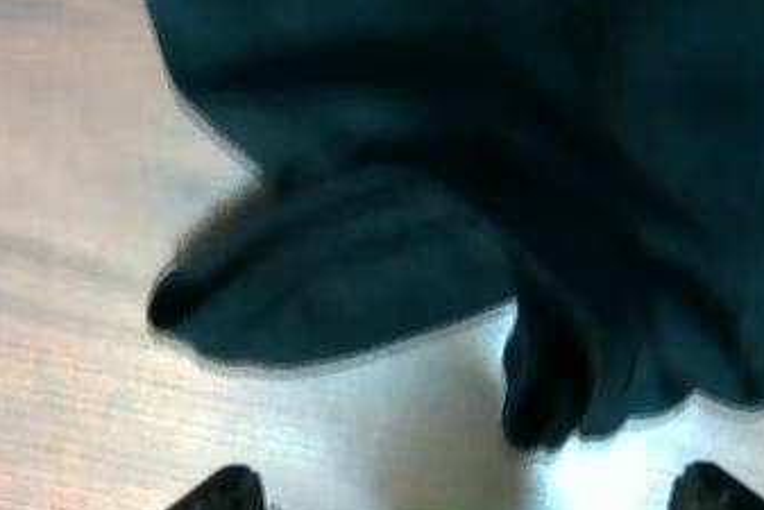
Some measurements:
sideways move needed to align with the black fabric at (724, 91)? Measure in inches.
Roughly 2.2in to the right.
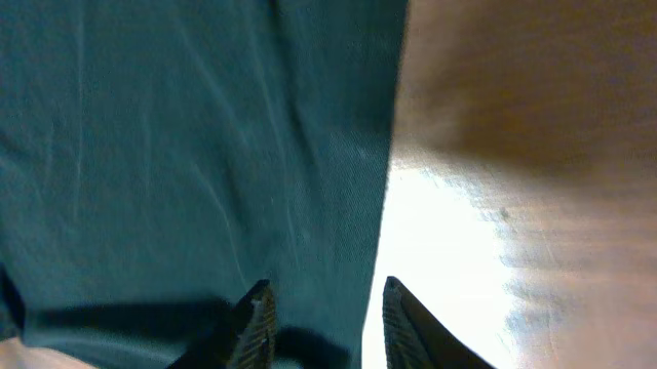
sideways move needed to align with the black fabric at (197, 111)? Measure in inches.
Roughly 2.8in to the left.
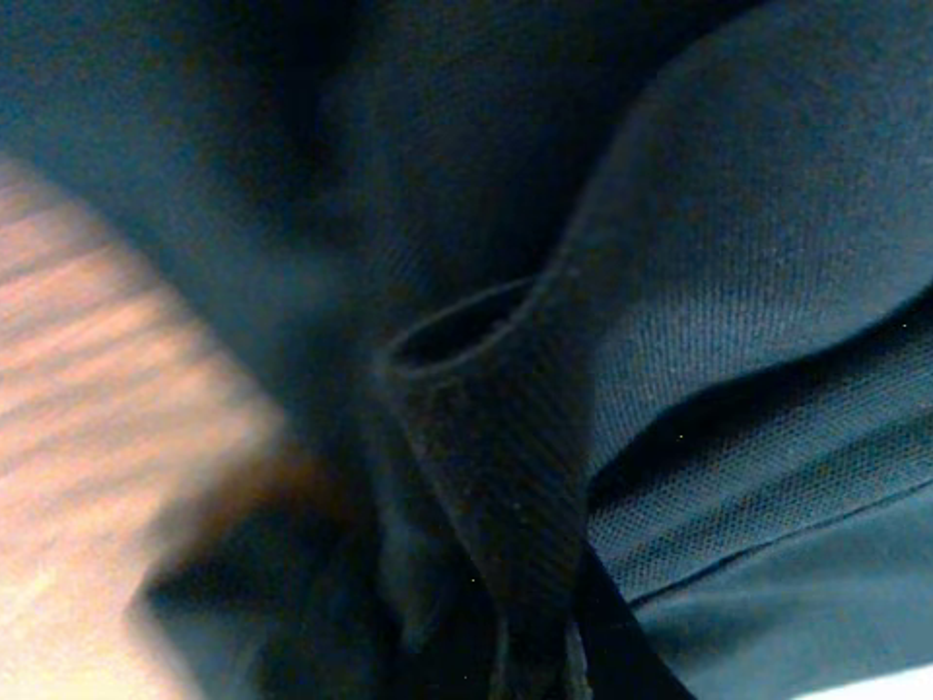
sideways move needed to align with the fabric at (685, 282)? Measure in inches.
Roughly 1.1in to the right.
